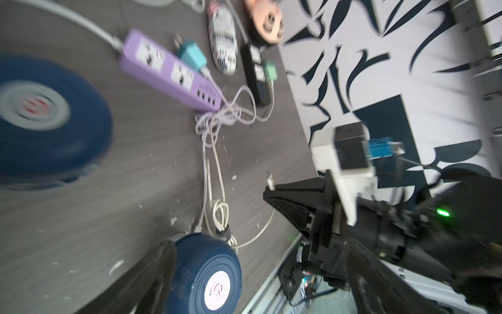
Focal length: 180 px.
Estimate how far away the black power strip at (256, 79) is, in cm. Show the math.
True span: about 15.8 cm
Endpoints: (248, 44), (263, 106)
Span in pixels = sqrt((263 - 248)^2 + (106 - 44)^2) = 64 px
Depth = focal length * true span / span in pixels = 180 * 15.8 / 64 = 44.4 cm
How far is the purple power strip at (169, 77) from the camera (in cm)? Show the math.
True span: about 5.8 cm
Endpoints: (162, 92), (180, 59)
Span in pixels = sqrt((180 - 162)^2 + (92 - 59)^2) = 38 px
Depth = focal length * true span / span in pixels = 180 * 5.8 / 38 = 27.5 cm
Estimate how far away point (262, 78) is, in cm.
47.1
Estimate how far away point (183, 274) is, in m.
0.155
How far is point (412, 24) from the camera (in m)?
0.475
